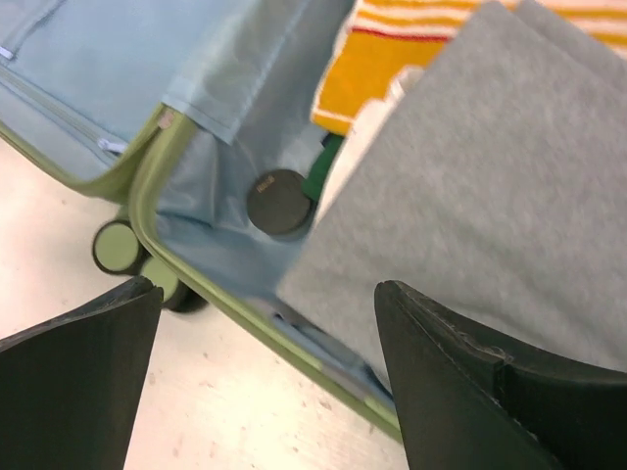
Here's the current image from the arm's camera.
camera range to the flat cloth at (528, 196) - 10.5 inches
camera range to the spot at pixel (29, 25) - 17.1 inches
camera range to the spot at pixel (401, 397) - 4.9 inches
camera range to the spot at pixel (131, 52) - 15.5 inches
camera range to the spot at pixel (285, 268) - 15.8 inches
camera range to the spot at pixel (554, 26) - 10.7 inches
